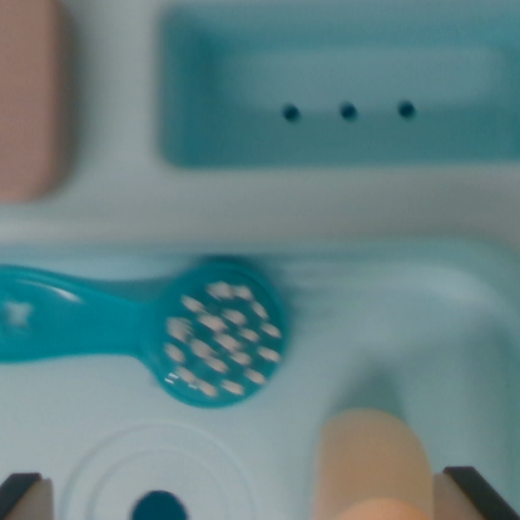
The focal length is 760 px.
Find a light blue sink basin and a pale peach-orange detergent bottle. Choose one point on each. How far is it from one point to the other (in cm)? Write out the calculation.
Light blue sink basin: at (493, 332), depth ≈ 21.8 cm
Pale peach-orange detergent bottle: at (376, 464), depth ≈ 17.4 cm
Difference in the image plane ≈ 4.7 cm
Depth difference = 21.8 − 17.4 = 4.4 cm
Straight-line distance = √(difference in the image plane² + depth difference²) = √(4.7² + 4.4²) = 6.4 cm
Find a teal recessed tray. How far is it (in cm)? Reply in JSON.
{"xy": [367, 75], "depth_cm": 21.2}
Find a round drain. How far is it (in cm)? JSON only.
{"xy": [157, 483], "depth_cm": 23.3}
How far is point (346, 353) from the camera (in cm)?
22.9
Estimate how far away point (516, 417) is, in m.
0.205
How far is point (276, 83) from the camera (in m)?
0.213
